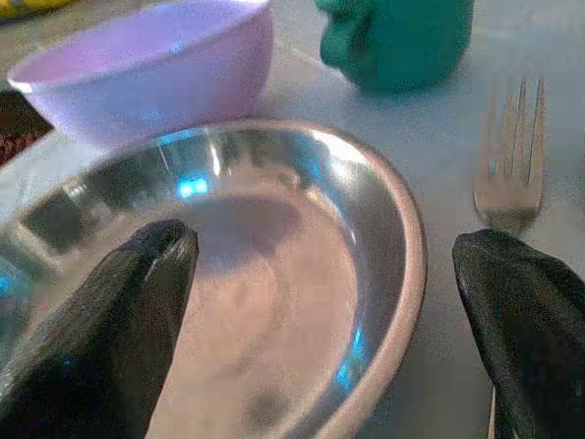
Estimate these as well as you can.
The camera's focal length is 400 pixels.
[INFO] estimated depth of the point at [194, 245] (centimeters): 10
[INFO] the fork at [510, 154] range from camera (centimeters): 16
[INFO] measured depth of the point at [213, 359] (centimeters): 13
